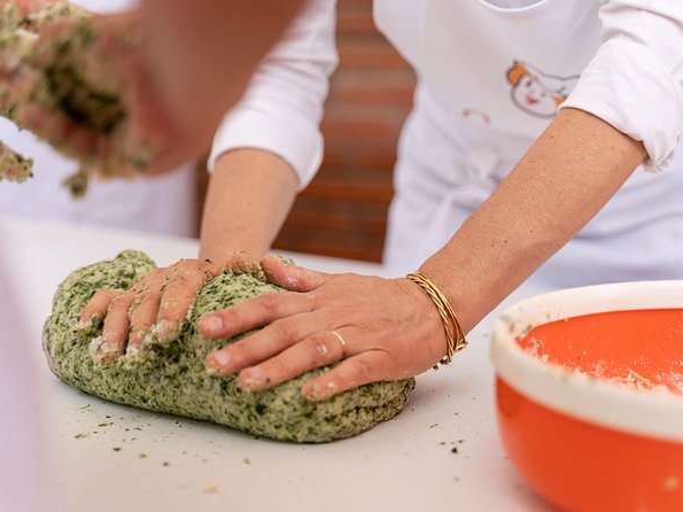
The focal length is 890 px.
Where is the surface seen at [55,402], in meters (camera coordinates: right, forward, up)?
(-0.33, 1.02, -0.17)

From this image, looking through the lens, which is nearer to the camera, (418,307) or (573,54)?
(418,307)

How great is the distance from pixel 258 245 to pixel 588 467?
2.14 ft

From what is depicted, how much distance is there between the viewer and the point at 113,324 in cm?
98

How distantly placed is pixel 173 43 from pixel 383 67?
2.52 meters

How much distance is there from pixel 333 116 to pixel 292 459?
7.79 feet

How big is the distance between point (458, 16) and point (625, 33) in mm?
349

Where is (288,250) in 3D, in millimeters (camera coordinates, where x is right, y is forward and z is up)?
(-200, 3365, 20)

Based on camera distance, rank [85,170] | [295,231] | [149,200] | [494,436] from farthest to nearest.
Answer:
1. [295,231]
2. [149,200]
3. [494,436]
4. [85,170]

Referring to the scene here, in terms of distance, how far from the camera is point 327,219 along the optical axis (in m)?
3.23

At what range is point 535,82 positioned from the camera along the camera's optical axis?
133 centimetres

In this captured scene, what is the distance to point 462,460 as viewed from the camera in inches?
34.8

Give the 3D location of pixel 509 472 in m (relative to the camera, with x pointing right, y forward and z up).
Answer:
(0.16, 0.86, -0.21)

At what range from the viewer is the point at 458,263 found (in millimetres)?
1002

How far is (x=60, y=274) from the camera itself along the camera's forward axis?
1515 millimetres

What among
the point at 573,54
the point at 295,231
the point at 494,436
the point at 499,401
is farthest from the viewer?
the point at 295,231

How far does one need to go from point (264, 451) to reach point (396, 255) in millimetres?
987

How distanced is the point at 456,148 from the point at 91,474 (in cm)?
98

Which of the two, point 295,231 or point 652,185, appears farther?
point 295,231

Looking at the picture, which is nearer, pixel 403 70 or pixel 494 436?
pixel 494 436

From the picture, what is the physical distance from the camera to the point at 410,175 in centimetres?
175

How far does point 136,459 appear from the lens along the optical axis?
2.87 ft

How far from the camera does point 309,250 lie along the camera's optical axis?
3.32 meters
